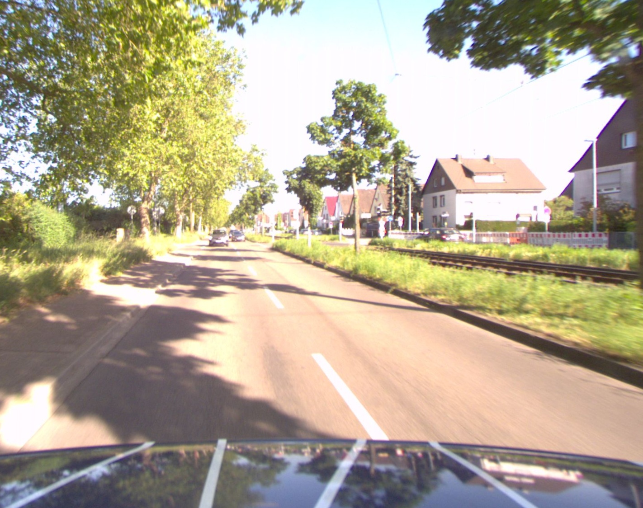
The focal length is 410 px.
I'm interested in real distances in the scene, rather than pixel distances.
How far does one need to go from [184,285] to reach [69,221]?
17.2 metres

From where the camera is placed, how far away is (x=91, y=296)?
8824 mm

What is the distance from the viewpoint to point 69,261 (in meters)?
11.0

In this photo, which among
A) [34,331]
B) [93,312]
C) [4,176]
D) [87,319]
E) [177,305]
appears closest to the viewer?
[34,331]

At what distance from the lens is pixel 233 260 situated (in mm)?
22077

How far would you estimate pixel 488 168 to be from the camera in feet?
201

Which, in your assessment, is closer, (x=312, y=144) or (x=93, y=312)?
(x=93, y=312)

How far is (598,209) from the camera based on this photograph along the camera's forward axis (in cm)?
3517

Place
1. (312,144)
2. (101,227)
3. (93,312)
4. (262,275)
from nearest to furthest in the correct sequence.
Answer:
(93,312) → (262,275) → (312,144) → (101,227)

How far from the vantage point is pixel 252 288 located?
11281 mm

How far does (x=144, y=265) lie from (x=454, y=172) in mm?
51859

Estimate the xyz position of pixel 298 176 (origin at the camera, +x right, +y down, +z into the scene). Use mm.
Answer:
(-1666, -4715, 25323)

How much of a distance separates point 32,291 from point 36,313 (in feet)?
2.46

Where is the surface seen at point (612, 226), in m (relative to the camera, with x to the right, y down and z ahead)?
(19.28, -2.03, 34.25)

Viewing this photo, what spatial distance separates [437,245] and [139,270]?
19690 mm

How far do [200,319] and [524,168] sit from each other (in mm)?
64401

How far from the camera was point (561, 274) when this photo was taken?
56.2 feet

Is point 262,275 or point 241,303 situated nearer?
point 241,303

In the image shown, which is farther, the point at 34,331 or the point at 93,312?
the point at 93,312

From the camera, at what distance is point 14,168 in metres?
9.09

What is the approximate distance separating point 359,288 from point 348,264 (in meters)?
2.80

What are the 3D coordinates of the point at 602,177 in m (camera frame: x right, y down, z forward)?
(21.60, -6.30, 39.36)

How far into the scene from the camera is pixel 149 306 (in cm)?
847
